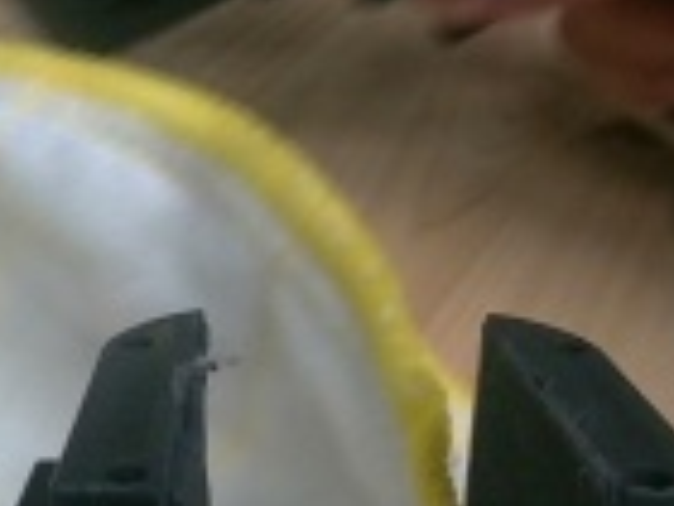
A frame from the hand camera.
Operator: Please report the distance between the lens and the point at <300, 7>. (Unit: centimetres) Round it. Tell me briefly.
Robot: The distance from the camera to the point at <300, 7> is 26 centimetres.
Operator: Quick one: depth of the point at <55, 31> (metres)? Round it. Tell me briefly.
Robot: The z-distance from the camera to the point at <55, 31> is 0.18 metres.
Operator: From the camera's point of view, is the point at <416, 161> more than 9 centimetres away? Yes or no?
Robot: Yes.
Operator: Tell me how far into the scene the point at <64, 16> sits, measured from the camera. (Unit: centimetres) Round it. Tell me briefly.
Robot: The distance from the camera to the point at <64, 16> is 18 centimetres.
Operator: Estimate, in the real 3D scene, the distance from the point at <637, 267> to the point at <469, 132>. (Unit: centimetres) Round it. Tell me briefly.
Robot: The distance separating the point at <637, 267> and the point at <469, 132> is roughly 5 centimetres.
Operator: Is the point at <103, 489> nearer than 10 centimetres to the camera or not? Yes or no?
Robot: Yes.
